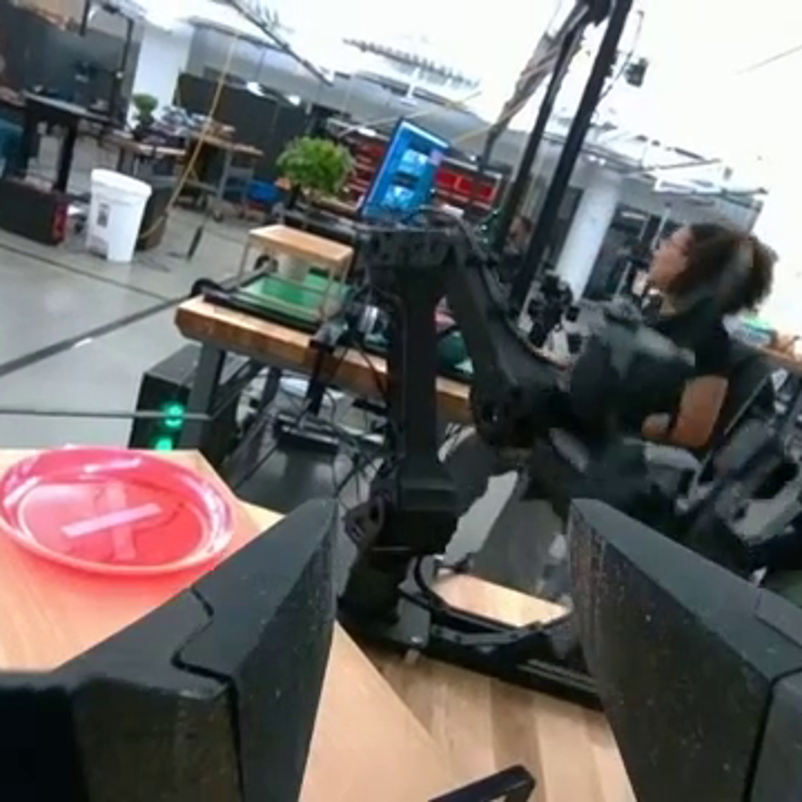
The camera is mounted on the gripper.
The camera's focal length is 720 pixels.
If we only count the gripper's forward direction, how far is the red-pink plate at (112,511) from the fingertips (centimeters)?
~34.0cm.
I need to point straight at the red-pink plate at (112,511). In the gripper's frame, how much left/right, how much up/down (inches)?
Left 8.1in and down 7.1in.
